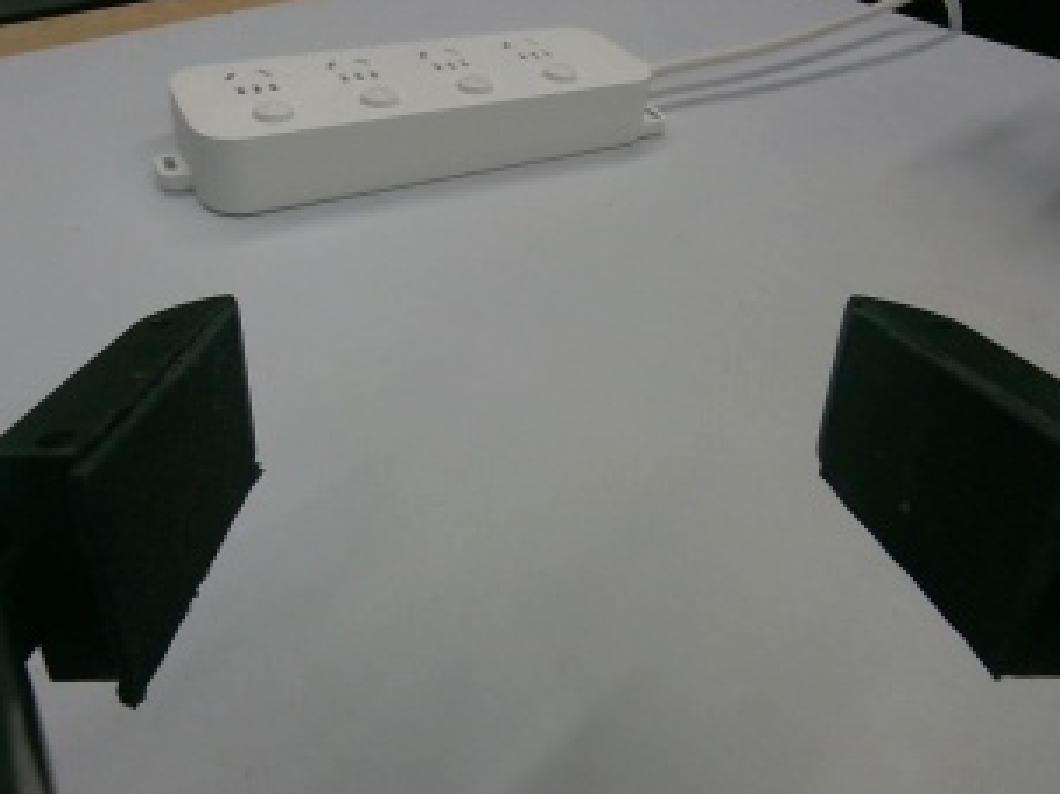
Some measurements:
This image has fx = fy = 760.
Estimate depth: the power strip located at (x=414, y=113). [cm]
around 29.2 cm
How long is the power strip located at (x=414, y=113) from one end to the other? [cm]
around 20.0 cm
